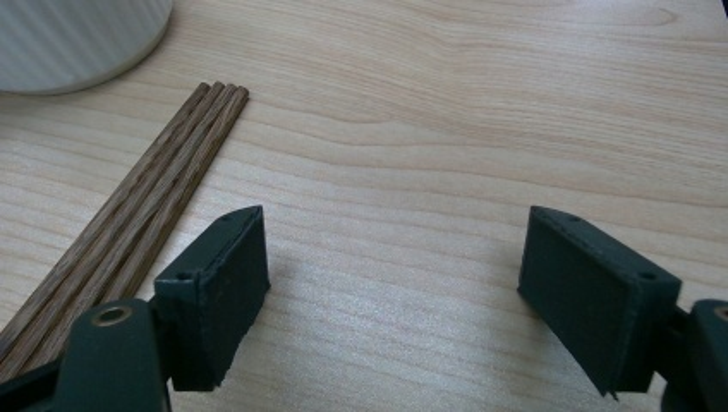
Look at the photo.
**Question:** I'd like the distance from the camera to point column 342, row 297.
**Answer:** Close to 0.103 m.

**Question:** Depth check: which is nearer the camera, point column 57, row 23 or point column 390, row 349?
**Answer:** Point column 390, row 349, by the look of it.

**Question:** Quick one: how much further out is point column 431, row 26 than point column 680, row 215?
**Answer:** It's 0.043 m farther away.

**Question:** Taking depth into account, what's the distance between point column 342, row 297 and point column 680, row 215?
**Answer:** 0.107 m or so.

